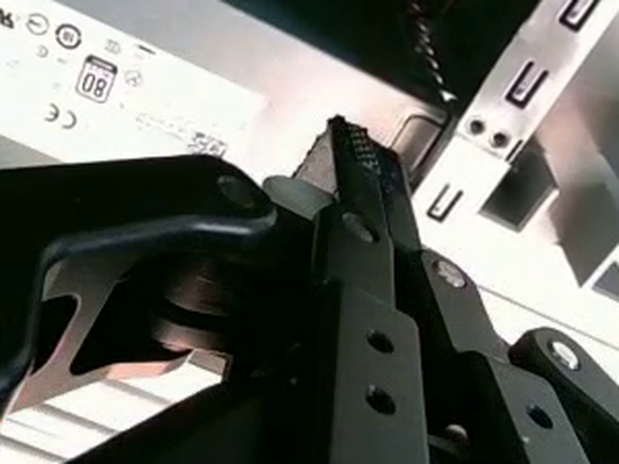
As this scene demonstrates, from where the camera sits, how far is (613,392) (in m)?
0.11

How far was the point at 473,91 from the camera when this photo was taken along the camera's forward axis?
0.20 metres

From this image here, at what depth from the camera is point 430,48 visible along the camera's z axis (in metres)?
0.26

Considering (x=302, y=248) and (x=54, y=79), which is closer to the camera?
(x=302, y=248)

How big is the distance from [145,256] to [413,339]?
1.37 inches

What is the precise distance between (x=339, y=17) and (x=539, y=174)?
16.6 cm

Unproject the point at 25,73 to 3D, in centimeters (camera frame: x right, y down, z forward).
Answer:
(-7.5, -4.2, 21.3)

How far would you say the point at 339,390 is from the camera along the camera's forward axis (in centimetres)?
8.3

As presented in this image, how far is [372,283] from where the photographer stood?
11.0 cm

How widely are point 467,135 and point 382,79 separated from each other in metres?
0.03

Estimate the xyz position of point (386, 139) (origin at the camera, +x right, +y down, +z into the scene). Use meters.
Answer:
(0.021, -0.025, 0.220)

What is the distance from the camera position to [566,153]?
0.39 m

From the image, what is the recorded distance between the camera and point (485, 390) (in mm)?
98

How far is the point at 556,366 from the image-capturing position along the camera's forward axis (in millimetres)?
113

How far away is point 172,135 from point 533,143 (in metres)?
0.22

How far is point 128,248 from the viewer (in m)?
0.10

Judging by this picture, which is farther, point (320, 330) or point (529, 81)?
point (529, 81)

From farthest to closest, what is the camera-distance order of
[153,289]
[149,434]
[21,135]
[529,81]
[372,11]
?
[372,11], [21,135], [529,81], [153,289], [149,434]

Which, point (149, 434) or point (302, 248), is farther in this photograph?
point (302, 248)

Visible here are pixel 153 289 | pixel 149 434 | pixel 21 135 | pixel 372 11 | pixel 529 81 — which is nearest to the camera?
pixel 149 434

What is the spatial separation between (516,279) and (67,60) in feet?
0.96

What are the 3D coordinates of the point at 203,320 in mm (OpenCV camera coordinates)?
(-15, 13, 117)

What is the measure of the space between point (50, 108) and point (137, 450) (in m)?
0.16
